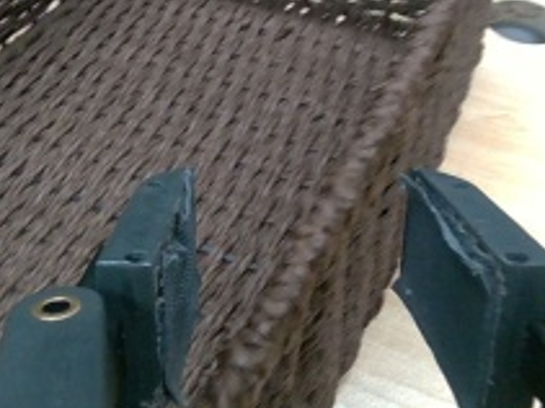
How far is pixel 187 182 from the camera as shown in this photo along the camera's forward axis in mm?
99

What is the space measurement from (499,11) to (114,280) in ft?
1.156

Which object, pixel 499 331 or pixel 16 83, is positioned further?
pixel 16 83

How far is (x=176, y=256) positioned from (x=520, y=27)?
12.99 inches

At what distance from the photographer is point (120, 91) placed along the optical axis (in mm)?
297

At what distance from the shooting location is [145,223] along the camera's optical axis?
0.272 ft

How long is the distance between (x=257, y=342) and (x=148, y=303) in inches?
0.64

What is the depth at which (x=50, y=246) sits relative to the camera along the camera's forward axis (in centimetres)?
23.8

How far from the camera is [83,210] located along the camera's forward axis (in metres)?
0.249

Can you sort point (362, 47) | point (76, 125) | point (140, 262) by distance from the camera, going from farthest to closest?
point (362, 47) > point (76, 125) > point (140, 262)

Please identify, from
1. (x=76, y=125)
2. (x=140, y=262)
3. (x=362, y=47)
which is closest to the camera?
(x=140, y=262)

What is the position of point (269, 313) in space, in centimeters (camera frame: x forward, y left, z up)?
(8.2, 0.0, -1.6)

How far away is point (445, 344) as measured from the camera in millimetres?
89

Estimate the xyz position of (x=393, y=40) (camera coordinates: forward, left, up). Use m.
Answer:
(0.316, -0.069, 0.093)

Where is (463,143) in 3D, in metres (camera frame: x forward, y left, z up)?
(0.285, -0.096, 0.031)

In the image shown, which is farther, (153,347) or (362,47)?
(362,47)

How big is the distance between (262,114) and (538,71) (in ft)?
0.534

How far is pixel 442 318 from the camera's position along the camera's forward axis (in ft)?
0.295

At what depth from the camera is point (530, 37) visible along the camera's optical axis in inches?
13.31

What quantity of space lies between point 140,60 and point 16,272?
0.458ft

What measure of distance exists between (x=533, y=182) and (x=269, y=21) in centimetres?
17.0

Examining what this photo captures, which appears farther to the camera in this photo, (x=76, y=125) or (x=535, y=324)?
(x=76, y=125)

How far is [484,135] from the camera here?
0.288 metres
